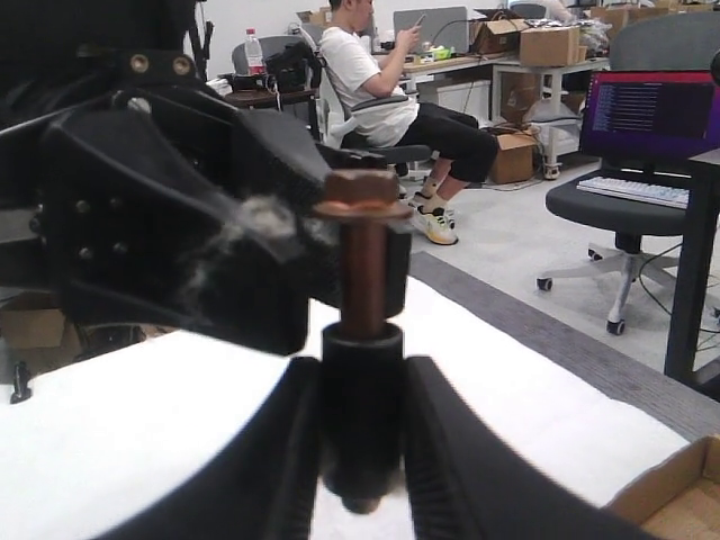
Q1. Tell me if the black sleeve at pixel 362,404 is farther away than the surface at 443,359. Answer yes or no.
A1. No.

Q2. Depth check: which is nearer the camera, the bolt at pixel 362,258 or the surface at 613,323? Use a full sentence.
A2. Of the bolt at pixel 362,258 and the surface at 613,323, the shallower in depth is the bolt at pixel 362,258.

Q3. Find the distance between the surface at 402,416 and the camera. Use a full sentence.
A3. In camera coordinates, the surface at 402,416 has a depth of 11.0 centimeters.

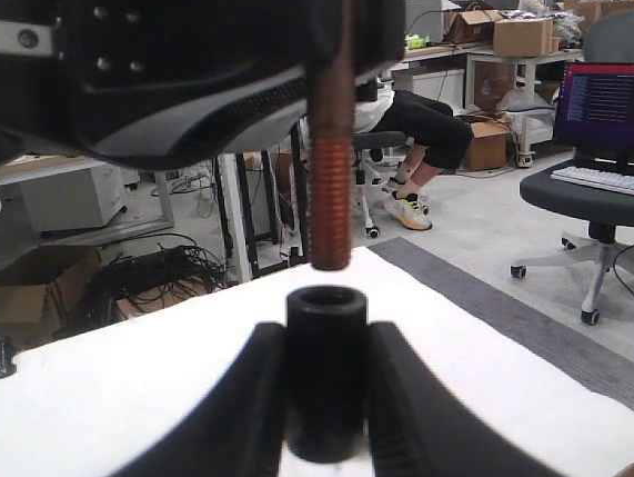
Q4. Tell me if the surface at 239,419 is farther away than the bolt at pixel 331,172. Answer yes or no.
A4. No.

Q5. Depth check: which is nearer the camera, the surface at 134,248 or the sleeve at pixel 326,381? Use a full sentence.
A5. Of the surface at 134,248 and the sleeve at pixel 326,381, the shallower in depth is the sleeve at pixel 326,381.

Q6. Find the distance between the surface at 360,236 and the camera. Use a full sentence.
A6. In camera coordinates, the surface at 360,236 has a depth of 267.1 centimeters.

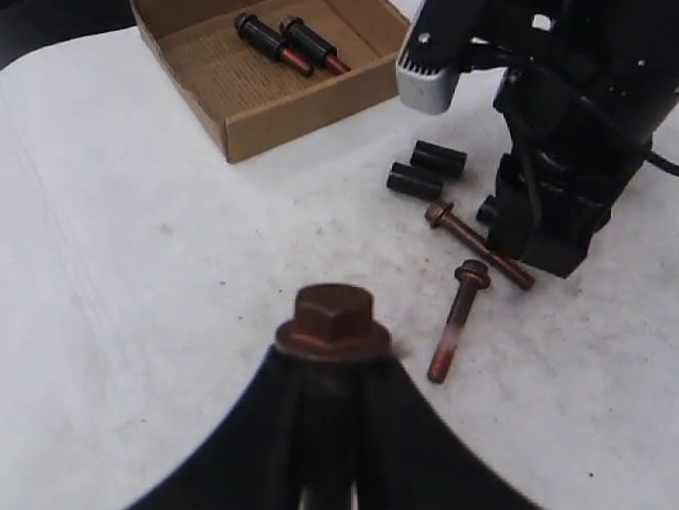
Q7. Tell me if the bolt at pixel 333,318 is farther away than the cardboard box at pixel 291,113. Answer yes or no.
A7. No.

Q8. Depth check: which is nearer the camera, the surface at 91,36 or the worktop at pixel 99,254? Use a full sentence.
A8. Of the surface at 91,36 and the worktop at pixel 99,254, the shallower in depth is the worktop at pixel 99,254.

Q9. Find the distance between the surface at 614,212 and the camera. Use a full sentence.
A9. In camera coordinates, the surface at 614,212 has a depth of 40.5 centimeters.

